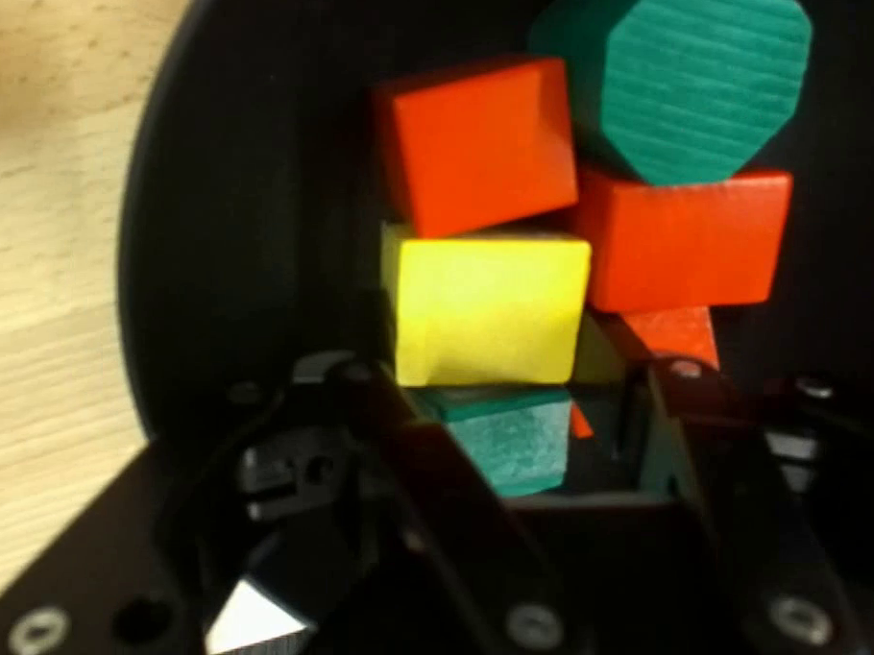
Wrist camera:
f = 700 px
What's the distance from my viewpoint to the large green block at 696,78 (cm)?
11.6 centimetres
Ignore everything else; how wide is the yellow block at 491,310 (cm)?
3.8 centimetres
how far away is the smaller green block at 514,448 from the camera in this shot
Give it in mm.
143 millimetres
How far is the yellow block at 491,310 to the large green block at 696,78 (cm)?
5.3 centimetres
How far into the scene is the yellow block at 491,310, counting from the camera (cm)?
13.8 centimetres
